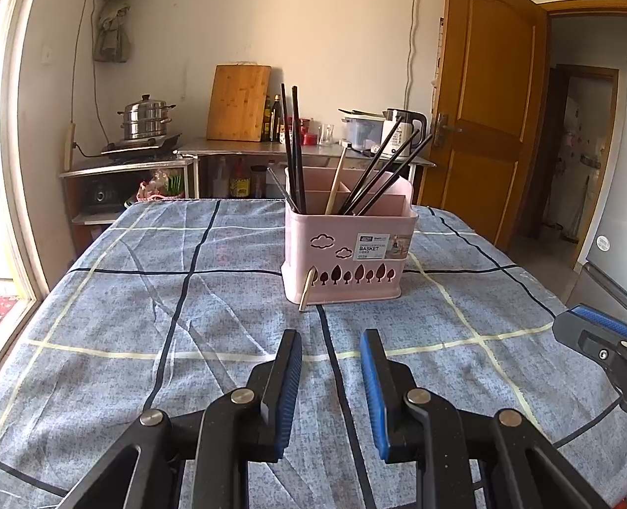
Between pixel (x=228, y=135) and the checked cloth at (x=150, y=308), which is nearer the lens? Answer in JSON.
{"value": "checked cloth at (x=150, y=308)"}
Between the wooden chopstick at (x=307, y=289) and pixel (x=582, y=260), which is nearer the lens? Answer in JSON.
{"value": "wooden chopstick at (x=307, y=289)"}
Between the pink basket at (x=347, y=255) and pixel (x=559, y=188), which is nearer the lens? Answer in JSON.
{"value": "pink basket at (x=347, y=255)"}
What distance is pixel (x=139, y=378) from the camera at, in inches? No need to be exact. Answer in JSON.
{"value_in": 9}
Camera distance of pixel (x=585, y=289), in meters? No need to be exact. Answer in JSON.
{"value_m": 0.72}
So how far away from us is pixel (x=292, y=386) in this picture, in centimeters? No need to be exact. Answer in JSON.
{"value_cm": 9}
